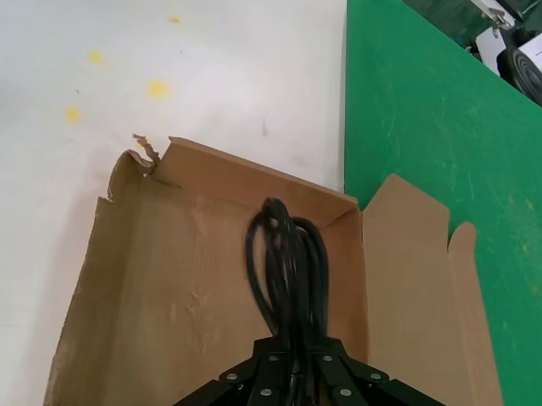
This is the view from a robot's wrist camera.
When the box floor located at (187, 298) and pixel (9, 361) are compared by camera distance, the farther is the box floor located at (187, 298).
The range from the camera to pixel (92, 338) is 22.4 centimetres.
The segment joining pixel (166, 131) and the box floor located at (187, 298) has a length of 14.4 centimetres.
In terms of distance to the camera, between pixel (225, 71) and pixel (196, 155) the larger belongs to pixel (225, 71).
In the real scene, pixel (196, 155) and pixel (92, 338) are separated by 13.6 centimetres, point to point.
